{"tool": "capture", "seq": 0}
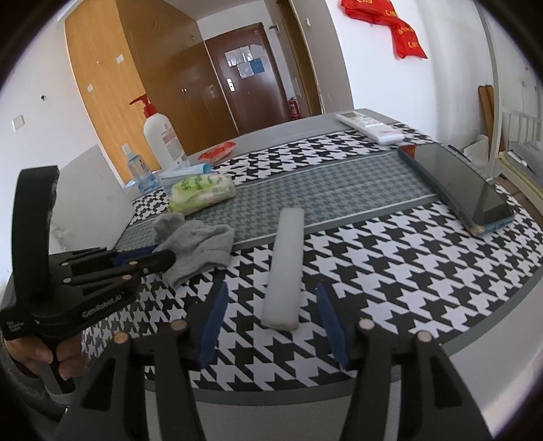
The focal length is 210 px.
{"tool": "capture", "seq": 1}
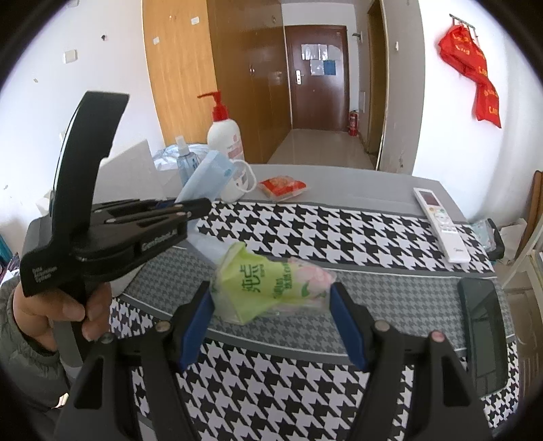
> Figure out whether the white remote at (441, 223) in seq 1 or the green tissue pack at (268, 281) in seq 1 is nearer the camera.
It's the green tissue pack.
